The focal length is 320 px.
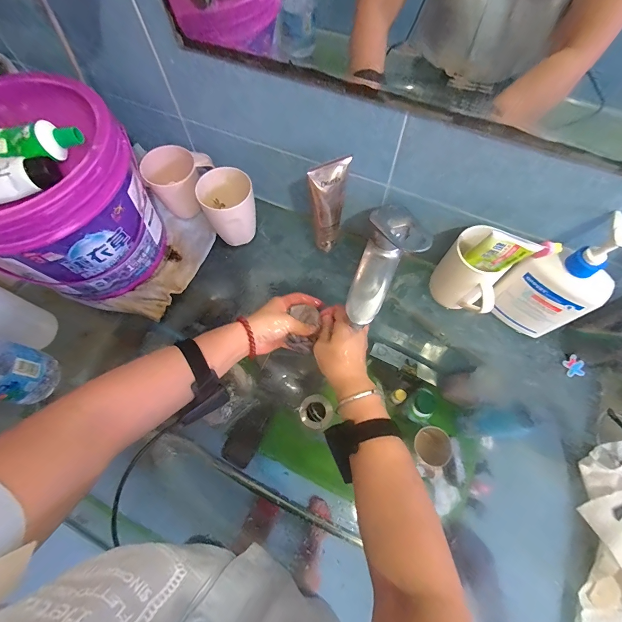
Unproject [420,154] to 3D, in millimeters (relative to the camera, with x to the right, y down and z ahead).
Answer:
(125, -179, 372)

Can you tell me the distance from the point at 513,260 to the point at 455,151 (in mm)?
134

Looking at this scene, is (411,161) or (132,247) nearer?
(411,161)

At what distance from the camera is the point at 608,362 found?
18.74 inches

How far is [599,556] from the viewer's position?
36.7cm

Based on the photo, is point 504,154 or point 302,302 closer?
point 504,154

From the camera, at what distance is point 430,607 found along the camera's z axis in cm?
24.3

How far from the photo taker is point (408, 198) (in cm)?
44.3

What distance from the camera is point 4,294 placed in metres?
0.386

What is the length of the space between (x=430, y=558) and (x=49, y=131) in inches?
20.72

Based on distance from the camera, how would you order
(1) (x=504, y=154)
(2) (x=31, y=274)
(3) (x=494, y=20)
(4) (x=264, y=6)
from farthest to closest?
(3) (x=494, y=20), (4) (x=264, y=6), (2) (x=31, y=274), (1) (x=504, y=154)

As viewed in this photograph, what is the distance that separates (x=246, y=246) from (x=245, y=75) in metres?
0.233

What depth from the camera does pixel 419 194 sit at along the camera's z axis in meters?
0.428

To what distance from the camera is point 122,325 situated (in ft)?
1.646

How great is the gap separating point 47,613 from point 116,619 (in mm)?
37

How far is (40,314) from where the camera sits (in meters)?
0.428

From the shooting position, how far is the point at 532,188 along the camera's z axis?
351 millimetres

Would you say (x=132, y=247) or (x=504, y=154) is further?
(x=132, y=247)

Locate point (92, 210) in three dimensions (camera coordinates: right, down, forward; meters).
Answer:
(-0.242, -0.111, 0.360)

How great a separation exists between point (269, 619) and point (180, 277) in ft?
1.406

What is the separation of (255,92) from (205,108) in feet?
0.360

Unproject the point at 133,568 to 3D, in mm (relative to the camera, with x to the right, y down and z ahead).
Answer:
(-122, 177, 223)

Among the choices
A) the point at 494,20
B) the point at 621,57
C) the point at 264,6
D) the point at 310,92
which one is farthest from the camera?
the point at 621,57
